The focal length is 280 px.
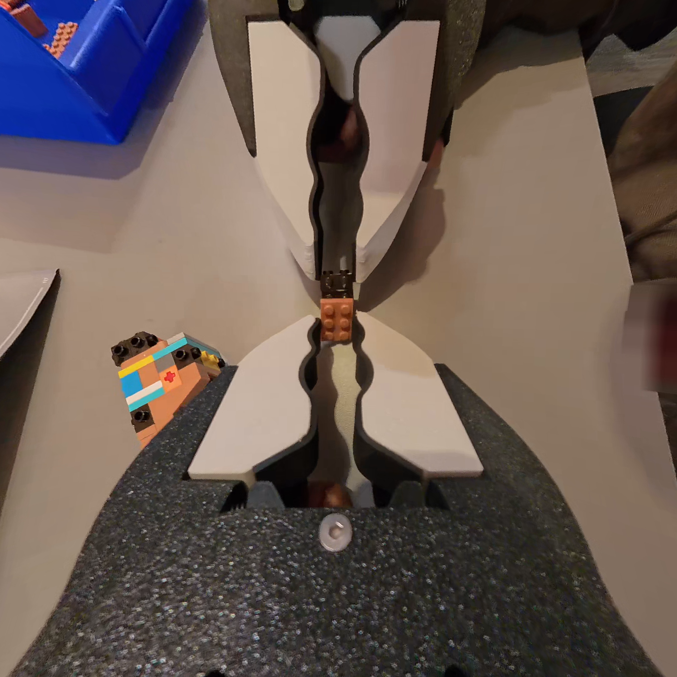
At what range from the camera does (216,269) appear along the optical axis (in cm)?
17.6

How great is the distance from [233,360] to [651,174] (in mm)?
295

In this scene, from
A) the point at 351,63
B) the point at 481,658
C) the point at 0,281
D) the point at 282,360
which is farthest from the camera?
the point at 0,281

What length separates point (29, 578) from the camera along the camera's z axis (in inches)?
5.30

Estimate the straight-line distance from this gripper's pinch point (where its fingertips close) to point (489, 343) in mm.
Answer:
82

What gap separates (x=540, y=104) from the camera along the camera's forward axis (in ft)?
0.636

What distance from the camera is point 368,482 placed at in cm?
13.6

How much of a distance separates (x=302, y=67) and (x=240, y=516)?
0.141 meters

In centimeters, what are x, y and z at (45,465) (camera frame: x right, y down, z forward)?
(-15.4, 6.7, 14.9)

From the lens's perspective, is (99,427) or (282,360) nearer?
(282,360)

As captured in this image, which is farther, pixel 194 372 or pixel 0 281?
pixel 0 281

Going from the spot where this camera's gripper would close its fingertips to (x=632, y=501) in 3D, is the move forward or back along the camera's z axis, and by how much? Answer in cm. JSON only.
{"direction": "back", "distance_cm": 1.8}

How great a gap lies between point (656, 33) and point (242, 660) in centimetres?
39.6

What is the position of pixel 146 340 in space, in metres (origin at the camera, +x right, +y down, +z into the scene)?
(-0.088, 0.001, 0.129)

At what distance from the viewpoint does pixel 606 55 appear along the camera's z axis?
3.968 ft

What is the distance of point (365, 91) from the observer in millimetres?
104

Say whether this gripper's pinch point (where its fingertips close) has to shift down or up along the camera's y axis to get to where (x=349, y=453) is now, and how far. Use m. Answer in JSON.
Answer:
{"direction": "down", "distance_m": 0.067}

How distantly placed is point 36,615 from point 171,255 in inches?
7.47

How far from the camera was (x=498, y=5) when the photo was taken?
0.591 feet

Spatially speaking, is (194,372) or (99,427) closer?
(194,372)

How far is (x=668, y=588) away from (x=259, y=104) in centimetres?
25.4

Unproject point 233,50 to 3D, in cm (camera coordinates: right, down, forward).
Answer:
(-3.8, -10.5, 10.4)

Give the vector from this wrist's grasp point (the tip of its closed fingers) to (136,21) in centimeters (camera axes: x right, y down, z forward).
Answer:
(-13.5, -20.3, 4.6)

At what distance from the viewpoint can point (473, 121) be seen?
0.637ft

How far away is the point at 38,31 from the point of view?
249 millimetres

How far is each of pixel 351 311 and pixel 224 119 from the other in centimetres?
19.0

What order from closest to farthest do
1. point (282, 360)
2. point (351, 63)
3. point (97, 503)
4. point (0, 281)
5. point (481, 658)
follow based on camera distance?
point (481, 658) < point (282, 360) < point (351, 63) < point (97, 503) < point (0, 281)
